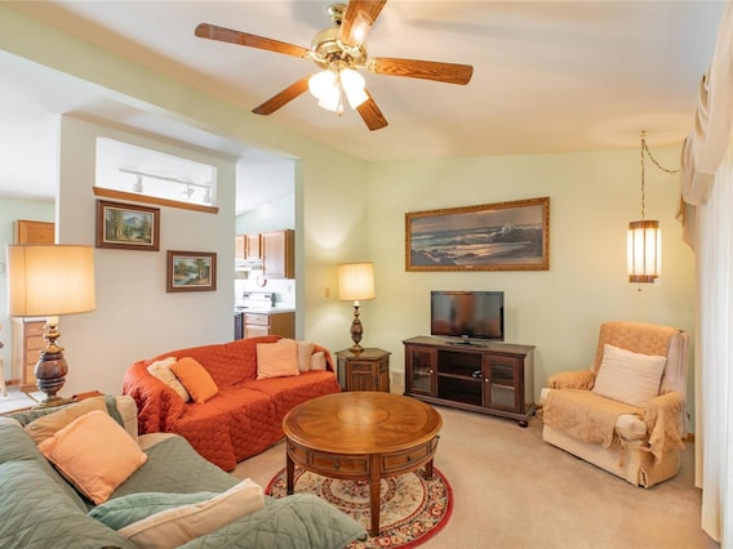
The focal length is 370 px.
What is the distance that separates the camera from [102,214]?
3.39m

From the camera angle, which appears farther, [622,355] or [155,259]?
[155,259]

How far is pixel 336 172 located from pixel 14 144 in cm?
314

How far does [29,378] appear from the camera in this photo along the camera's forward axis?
182 inches

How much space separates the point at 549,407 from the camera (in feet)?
9.68

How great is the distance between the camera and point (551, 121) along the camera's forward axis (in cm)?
301

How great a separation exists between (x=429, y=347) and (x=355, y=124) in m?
2.37

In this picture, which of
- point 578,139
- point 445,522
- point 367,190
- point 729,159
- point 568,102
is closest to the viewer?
point 729,159

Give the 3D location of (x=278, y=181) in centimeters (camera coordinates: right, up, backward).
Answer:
(-130, 138, -550)

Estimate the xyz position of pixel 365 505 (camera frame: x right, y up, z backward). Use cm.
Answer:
(0, -141, -226)

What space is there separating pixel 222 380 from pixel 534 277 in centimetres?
319

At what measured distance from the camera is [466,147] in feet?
12.7

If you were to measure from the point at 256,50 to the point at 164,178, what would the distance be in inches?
103

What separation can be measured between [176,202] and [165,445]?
271 centimetres

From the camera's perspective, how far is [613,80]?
232 centimetres

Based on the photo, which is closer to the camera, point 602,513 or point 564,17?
point 564,17

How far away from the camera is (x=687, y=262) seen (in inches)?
124

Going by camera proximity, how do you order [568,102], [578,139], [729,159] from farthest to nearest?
[578,139], [568,102], [729,159]

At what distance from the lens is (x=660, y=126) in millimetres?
2905

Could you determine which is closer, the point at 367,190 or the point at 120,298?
the point at 120,298

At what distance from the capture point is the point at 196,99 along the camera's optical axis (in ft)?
9.74

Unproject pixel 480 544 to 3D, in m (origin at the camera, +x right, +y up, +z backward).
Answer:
(0.60, -1.42, -1.94)

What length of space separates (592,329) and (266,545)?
3.63 m
